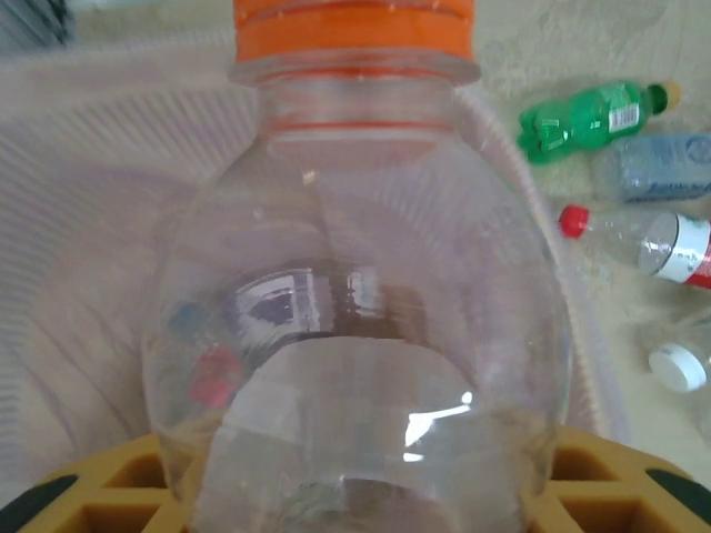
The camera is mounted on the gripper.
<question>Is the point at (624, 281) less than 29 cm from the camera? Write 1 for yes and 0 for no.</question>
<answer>0</answer>
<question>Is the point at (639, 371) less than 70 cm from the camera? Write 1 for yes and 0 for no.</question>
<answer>1</answer>
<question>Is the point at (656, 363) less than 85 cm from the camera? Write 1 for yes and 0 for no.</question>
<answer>1</answer>
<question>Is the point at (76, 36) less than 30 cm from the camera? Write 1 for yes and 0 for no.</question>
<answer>0</answer>
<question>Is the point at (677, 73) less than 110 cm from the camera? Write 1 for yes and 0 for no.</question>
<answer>1</answer>
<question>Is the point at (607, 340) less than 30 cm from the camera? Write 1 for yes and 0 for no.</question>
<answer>0</answer>
